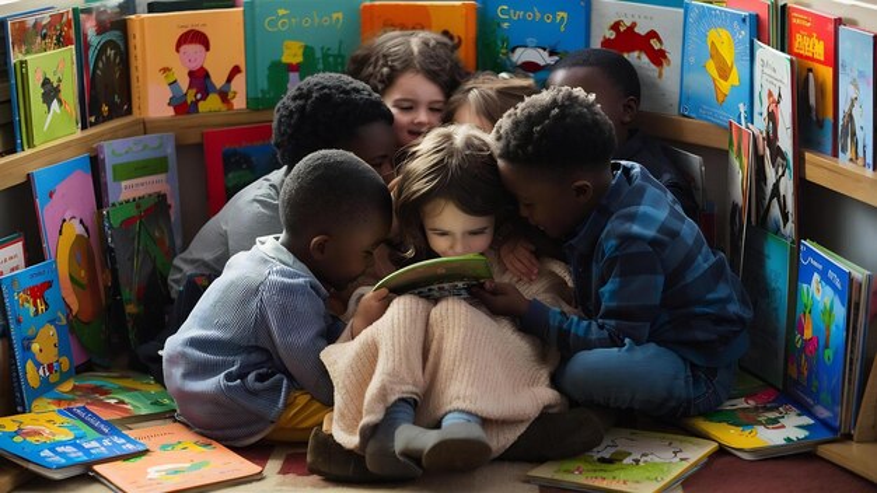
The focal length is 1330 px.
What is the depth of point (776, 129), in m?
2.33
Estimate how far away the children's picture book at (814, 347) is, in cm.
222.3
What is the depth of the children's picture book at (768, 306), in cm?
239.6
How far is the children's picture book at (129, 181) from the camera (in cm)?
273.2
